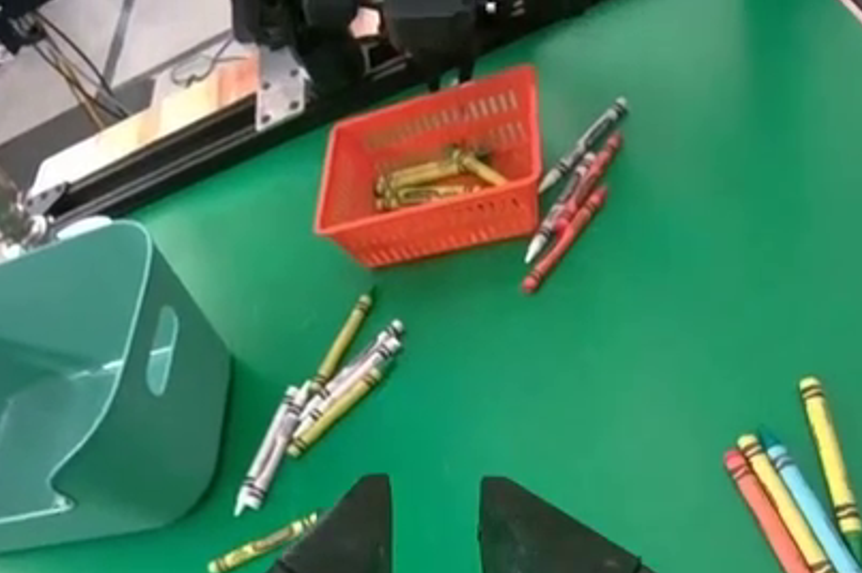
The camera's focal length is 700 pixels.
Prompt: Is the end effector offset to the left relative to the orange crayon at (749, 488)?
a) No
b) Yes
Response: b)

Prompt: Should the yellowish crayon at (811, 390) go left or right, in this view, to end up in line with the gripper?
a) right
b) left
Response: b)

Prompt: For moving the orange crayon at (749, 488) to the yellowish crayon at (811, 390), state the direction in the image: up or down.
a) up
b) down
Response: a)

